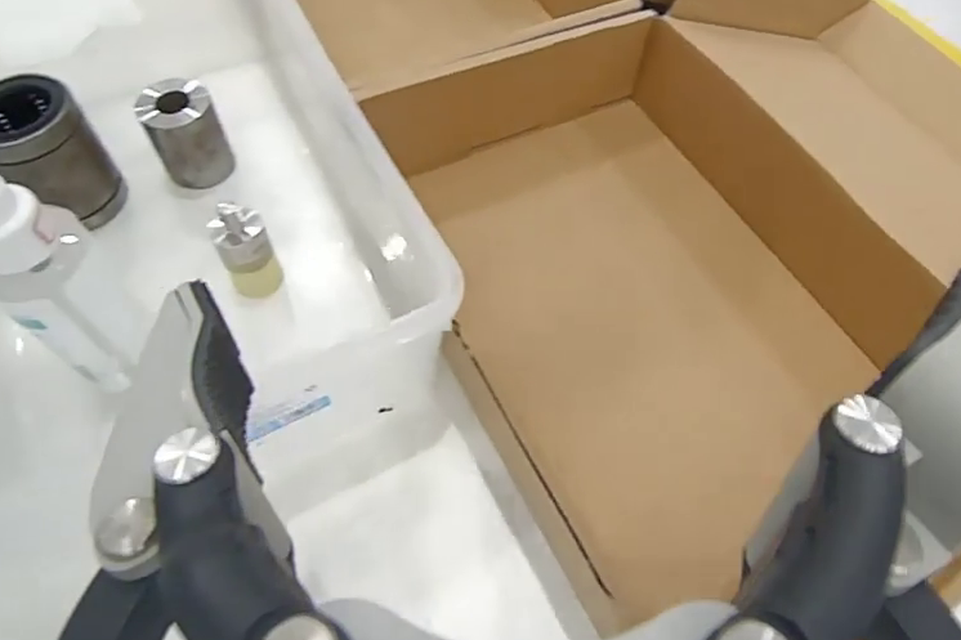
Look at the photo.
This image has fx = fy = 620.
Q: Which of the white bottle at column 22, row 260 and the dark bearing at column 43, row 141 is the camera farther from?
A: The dark bearing.
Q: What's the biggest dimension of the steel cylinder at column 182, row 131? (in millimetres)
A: 62mm.
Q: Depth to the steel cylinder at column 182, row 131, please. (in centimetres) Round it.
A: 33cm.
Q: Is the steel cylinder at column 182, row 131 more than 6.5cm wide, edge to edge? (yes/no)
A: No.
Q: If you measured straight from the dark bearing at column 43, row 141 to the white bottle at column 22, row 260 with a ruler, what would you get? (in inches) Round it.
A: 4in.
